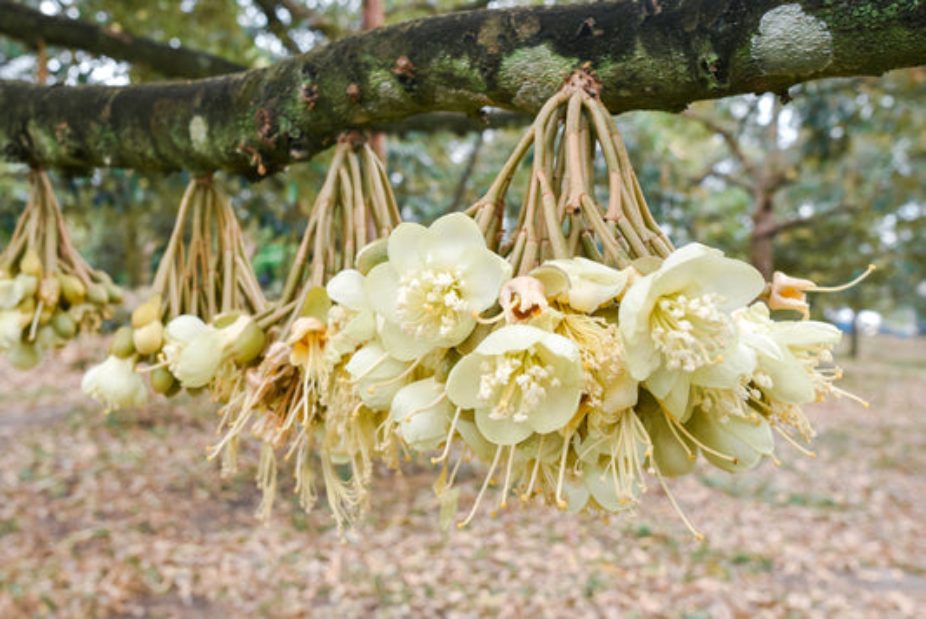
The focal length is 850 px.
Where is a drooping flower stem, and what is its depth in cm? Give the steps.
Location: (574, 188)
Edges: (563, 84), (582, 256)
Size in the image = √((582 − 563)² + (256 − 84)²) = 173 px
Actual size ≈ 7.7 cm
Depth = focal length × actual size / size in the image = 850 × 7.7 / 173 = 37.8 cm
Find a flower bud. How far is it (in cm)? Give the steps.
Location: (115, 383)
Edges: (84, 374), (146, 393)
Size in the image = √((146 − 84)² + (393 − 374)²) = 65 px
Actual size ≈ 4.1 cm
Depth = focal length × actual size / size in the image = 850 × 4.1 / 65 = 53.6 cm
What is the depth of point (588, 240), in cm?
36.3
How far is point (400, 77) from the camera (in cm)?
48.7
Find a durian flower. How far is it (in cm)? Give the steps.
Location: (683, 320)
Edges: (647, 386), (721, 252)
Size in the image = √((721 − 647)² + (386 − 252)²) = 153 px
Actual size ≈ 5.7 cm
Depth = focal length × actual size / size in the image = 850 × 5.7 / 153 = 31.7 cm
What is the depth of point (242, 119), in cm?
55.8
